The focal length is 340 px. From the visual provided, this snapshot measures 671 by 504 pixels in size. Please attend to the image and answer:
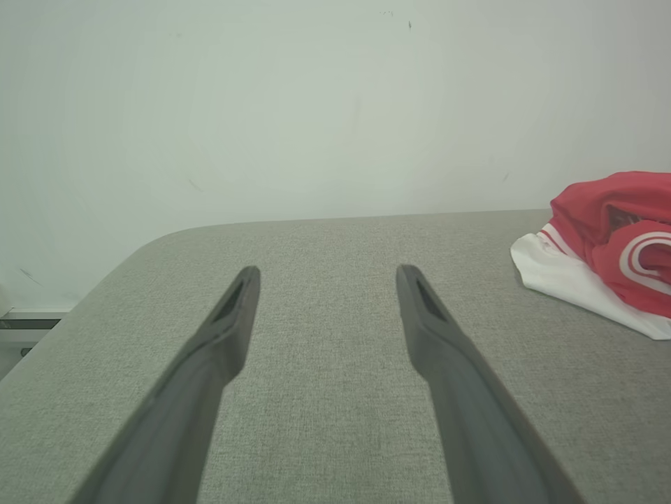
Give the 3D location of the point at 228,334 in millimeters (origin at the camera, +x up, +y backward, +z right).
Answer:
(-20, -80, -26)

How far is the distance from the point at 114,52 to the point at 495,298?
67.2cm

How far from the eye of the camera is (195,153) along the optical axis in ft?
2.01

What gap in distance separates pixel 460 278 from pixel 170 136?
0.55m

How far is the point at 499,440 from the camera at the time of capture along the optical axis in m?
0.06

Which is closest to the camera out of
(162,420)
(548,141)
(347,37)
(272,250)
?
(162,420)

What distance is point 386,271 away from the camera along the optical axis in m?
0.34

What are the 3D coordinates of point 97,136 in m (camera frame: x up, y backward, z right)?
(0.212, -0.601, -0.436)

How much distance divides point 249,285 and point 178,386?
1.48 inches

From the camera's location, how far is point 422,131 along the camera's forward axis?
1.951 feet

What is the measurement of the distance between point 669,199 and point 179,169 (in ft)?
2.19

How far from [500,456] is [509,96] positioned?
25.29 inches

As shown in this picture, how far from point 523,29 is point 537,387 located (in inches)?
21.78

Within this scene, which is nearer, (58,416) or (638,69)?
(58,416)

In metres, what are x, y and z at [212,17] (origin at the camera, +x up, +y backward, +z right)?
(0.366, -0.525, -0.191)

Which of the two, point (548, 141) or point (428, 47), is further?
point (548, 141)

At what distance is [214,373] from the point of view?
75 mm

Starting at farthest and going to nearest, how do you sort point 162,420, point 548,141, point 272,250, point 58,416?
point 548,141, point 272,250, point 58,416, point 162,420

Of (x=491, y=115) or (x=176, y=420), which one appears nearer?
(x=176, y=420)

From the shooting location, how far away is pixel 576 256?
320 mm

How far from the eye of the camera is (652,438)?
0.627 feet

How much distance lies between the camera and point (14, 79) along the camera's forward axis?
0.56 metres

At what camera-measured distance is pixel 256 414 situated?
22.0cm
